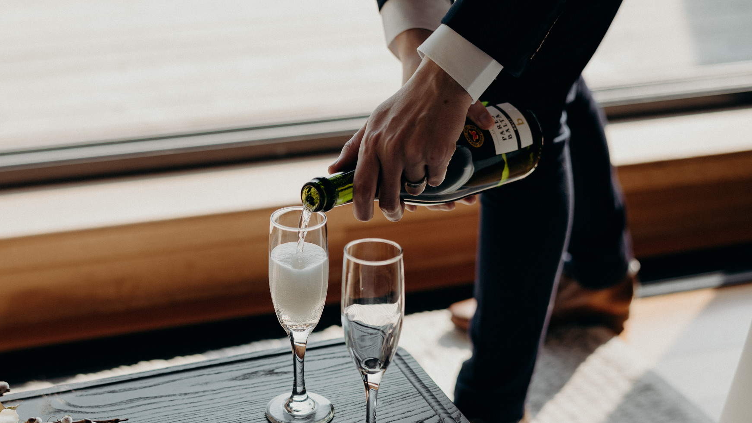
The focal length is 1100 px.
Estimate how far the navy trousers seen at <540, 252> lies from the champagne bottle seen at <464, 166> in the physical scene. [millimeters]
I'd say 220 millimeters.
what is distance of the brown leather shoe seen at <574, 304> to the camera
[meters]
I'd say 1.837 meters.
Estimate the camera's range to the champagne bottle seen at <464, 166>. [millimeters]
The camera is 1182 millimeters from the champagne bottle seen at <464, 166>.
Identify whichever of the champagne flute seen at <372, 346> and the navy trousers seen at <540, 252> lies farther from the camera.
The navy trousers, I'd say.
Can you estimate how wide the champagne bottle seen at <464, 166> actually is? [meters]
I'd say 0.075 meters.
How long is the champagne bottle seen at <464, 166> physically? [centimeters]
I'd guess 26.7 centimeters.
